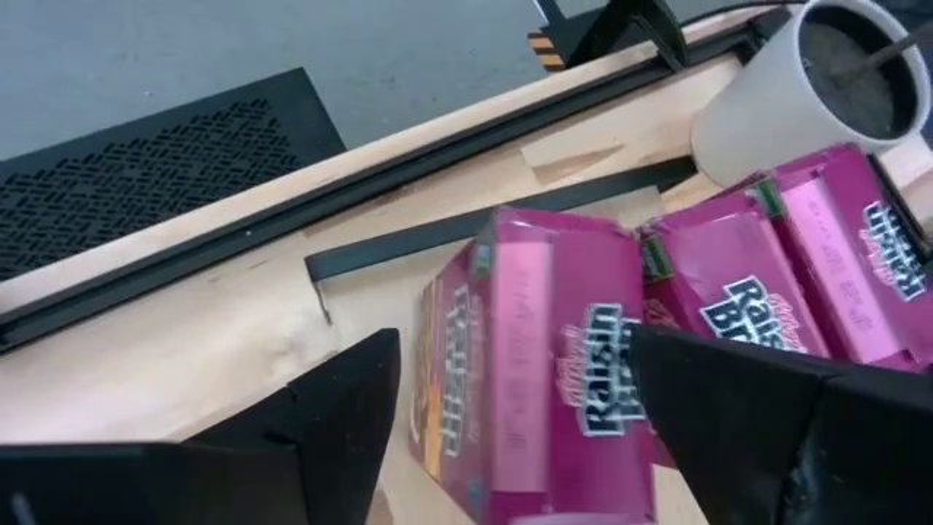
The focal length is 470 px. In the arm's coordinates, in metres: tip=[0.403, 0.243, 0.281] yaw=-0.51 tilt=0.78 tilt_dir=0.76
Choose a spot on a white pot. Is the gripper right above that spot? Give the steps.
White pot: pixel (795, 88)
Spot straight below the gripper: (514, 349)
Offset right in the picture: about 0.290 m
Offset up in the picture: about 0.250 m
Picture right, in the arm's axes = (cos(yaw), sin(yaw)) = (cos(-0.51), sin(-0.51)) = (0.873, -0.488)
Picture up, in the arm's axes = (-sin(yaw), cos(yaw)) = (0.488, 0.873)
Move = offset right * picture right + offset up * picture up = 0.290 * (0.873, -0.488) + 0.250 * (0.488, 0.873) = (0.375, 0.077) m
Target = tip + move = (0.403, 0.243) + (0.375, 0.077) = (0.778, 0.320) m
Distance to move = sqrt(0.375^2 + 0.077^2) = 0.383 m
Lined up (within 0.02 m)? 0.383 >= 0.02, so no
